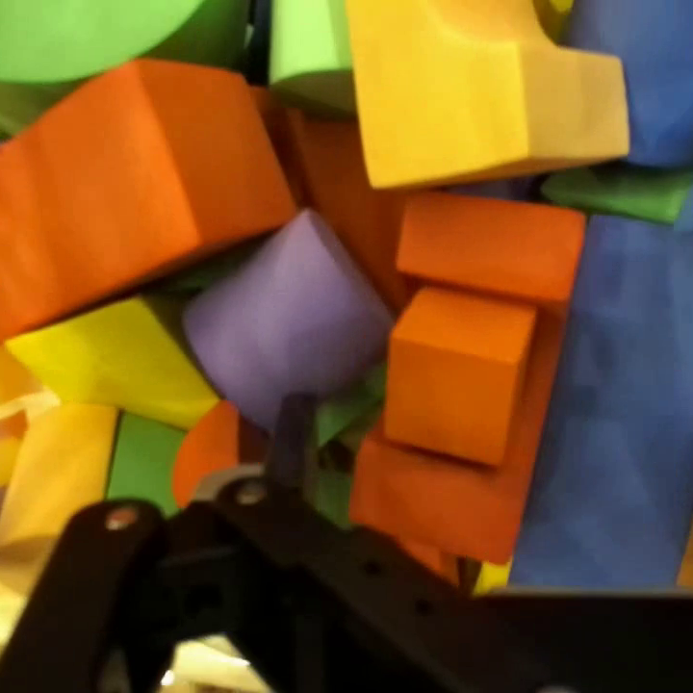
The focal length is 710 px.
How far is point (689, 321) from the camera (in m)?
0.149
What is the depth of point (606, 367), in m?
0.155
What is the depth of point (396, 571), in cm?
8.9
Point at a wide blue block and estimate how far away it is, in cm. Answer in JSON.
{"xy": [665, 290], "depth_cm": 14.9}
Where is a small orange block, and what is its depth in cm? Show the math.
Pixel: (499, 246)
Endpoints: (402, 222), (576, 263)
Size in pixels = √((576 - 402)² + (263 - 222)²) = 179 px
Actual size ≈ 3.6 cm
Distance from the camera = focal length · actual size / size in pixels = 710 · 3.6 / 179 = 14.3 cm
